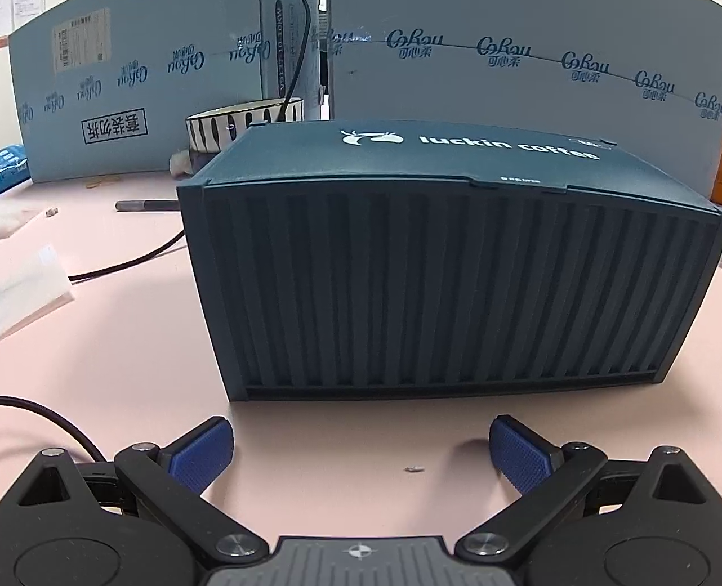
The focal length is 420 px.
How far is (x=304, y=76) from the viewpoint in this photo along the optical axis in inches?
18.69

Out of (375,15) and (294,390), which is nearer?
(294,390)

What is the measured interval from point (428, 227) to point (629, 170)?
0.338 feet

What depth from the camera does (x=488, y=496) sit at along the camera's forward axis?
130 mm

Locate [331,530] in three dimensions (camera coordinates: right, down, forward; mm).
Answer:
(-10, 77, 121)

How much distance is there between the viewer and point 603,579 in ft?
0.143

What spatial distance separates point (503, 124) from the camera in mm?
388

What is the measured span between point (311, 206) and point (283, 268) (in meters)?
0.024

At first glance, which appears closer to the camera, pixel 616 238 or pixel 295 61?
pixel 616 238

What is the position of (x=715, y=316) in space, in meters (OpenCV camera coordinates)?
(0.252, 0.011, 0.221)

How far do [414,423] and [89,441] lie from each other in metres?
0.135

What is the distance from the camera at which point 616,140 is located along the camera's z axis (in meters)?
0.372

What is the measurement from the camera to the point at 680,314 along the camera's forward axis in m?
0.149

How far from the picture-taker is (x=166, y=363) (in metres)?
0.188

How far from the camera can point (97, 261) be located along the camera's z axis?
10.97 inches

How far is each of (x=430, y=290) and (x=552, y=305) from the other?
0.044m

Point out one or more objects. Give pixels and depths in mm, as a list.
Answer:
- dark blue coffee box (441, 262): 129 mm

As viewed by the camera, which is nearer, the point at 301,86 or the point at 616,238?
the point at 616,238
